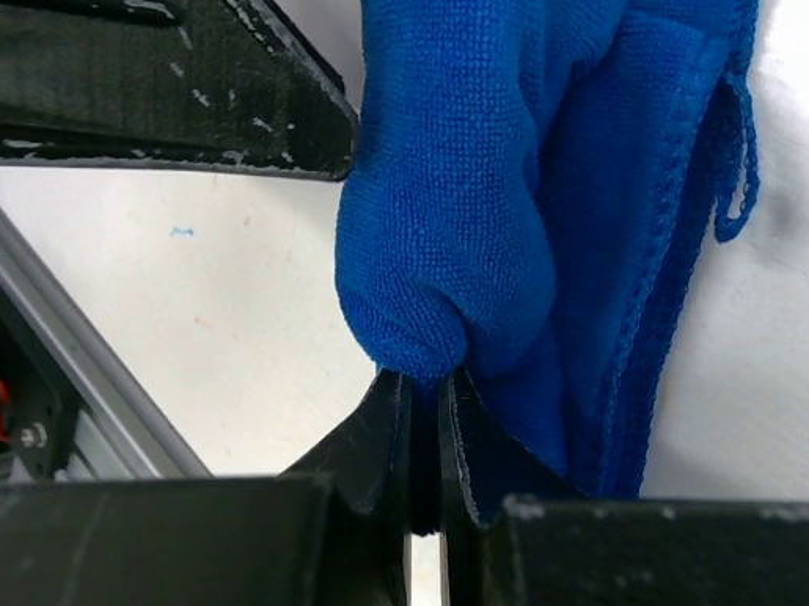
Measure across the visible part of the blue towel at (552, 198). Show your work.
True size ≈ 8.3 cm
Endpoints: (345, 190), (751, 207)
Size in pixels = √((751 − 345)² + (207 − 190)²) = 406 px
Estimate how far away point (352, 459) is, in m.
0.086
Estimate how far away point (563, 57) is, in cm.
12.4
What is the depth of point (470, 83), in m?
0.112
